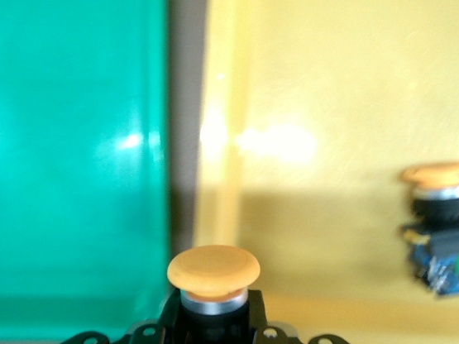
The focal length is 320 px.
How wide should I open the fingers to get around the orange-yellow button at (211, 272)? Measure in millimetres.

approximately 38mm

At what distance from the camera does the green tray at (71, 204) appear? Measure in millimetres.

approximately 218mm

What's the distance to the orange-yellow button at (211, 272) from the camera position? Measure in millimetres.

approximately 131mm

